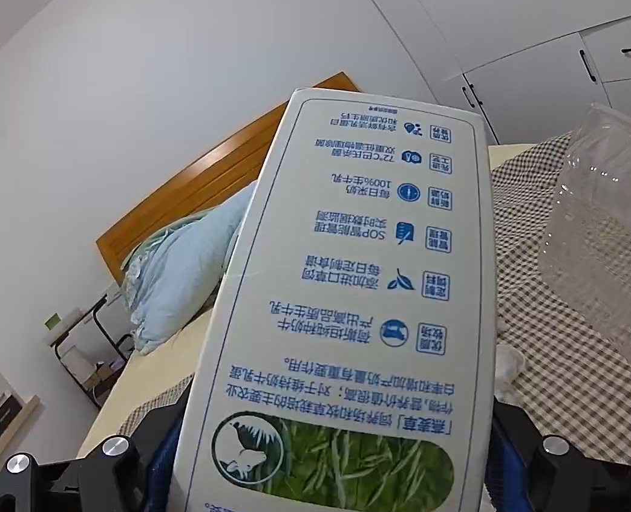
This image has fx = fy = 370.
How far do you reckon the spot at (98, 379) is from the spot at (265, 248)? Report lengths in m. 2.142
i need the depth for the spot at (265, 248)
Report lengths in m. 0.097
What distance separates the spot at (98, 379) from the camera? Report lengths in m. 1.741
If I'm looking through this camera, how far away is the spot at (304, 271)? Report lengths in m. 0.093
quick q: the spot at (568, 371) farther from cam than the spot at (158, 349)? no
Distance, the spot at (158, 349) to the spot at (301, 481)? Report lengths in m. 1.544
